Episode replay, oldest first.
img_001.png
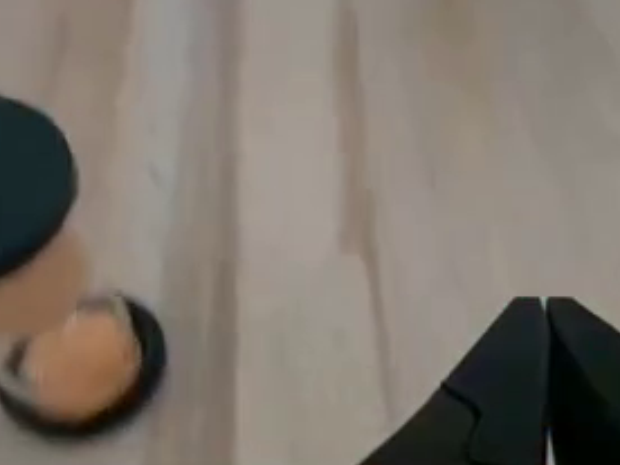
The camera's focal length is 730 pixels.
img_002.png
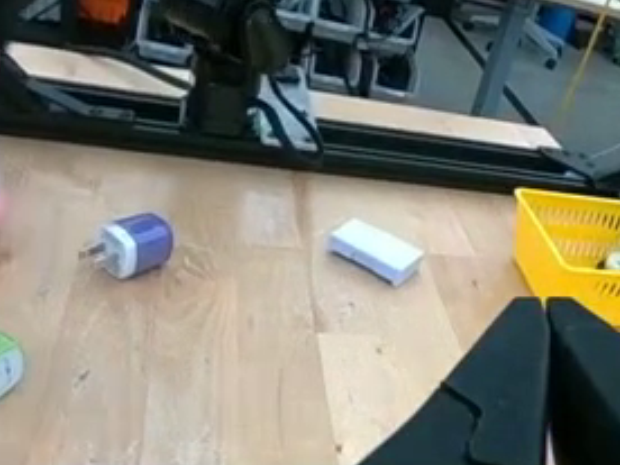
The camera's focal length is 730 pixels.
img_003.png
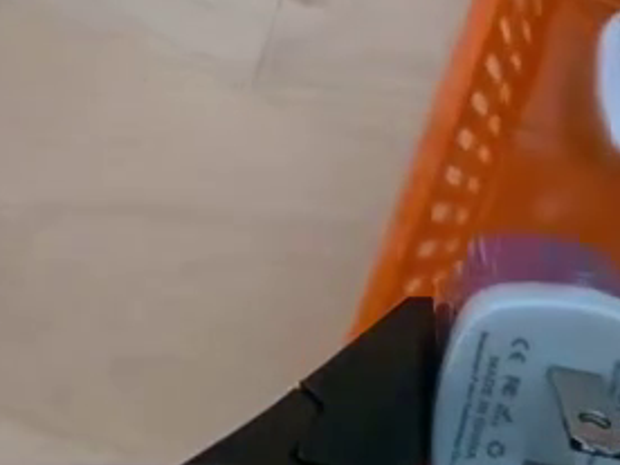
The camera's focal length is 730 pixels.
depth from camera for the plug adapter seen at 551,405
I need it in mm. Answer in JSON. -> {"value_mm": 85}
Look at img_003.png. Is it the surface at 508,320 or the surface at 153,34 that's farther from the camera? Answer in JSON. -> {"value": "surface at 153,34"}
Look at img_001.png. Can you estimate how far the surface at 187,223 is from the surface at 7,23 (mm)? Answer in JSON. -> {"value_mm": 126}
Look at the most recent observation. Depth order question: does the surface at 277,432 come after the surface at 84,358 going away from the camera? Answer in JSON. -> {"value": false}
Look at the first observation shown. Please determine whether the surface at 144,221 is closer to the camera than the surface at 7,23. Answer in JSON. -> {"value": true}
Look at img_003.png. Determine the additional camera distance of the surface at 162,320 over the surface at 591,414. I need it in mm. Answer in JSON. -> {"value_mm": 108}
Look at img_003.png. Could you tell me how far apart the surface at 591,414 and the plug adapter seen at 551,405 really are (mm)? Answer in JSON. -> {"value_mm": 5}
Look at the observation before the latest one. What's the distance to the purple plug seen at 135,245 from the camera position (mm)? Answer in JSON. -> {"value_mm": 470}
